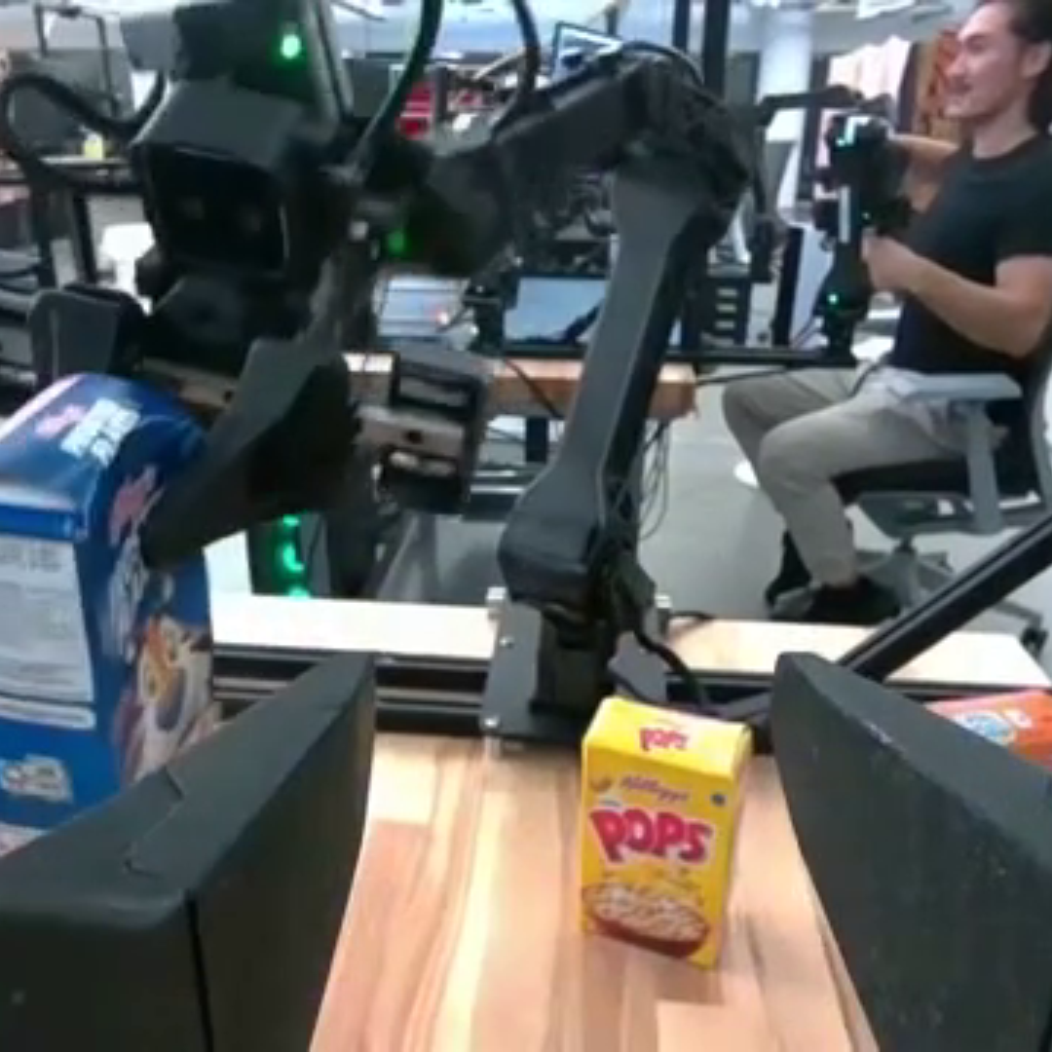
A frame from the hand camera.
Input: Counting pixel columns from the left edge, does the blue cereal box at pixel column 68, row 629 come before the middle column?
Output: yes
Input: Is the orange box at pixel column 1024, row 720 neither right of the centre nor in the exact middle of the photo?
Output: no
